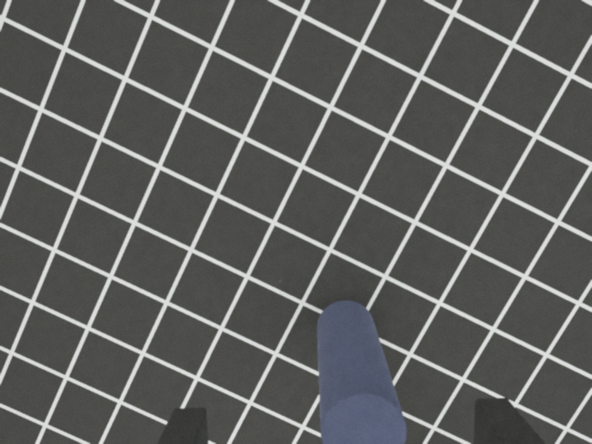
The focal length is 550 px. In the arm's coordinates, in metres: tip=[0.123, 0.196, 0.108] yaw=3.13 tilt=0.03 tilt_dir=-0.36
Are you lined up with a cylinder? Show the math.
Cylinder: at (355, 380)
Spot straight below the gripper: (327, 298)
Offset right in the picture ≈ 0.006 m
Offset up in the picture ≈ -0.001 m
Picture right, in the arm's axes = (cos(yaw), sin(yaw)) = (cos(3.13), sin(3.13)) = (-1.000, 0.012)
Picture up, in the arm's axes = (-sin(yaw), cos(yaw)) = (-0.012, -1.000)
Move = offset right · picture right + offset up · picture up = 0.006 · (-1.000, 0.012) + (-0.001) · (-0.012, -1.000) = (-0.006, 0.001) m
New position = tip + move = (0.123, 0.196) + (-0.006, 0.001) = (0.117, 0.197) m
Length of the move = √((-0.006)² + 0.001²) = 0.006 m
Lined up (within 0.02 m)? 0.006 < 0.02, so yes
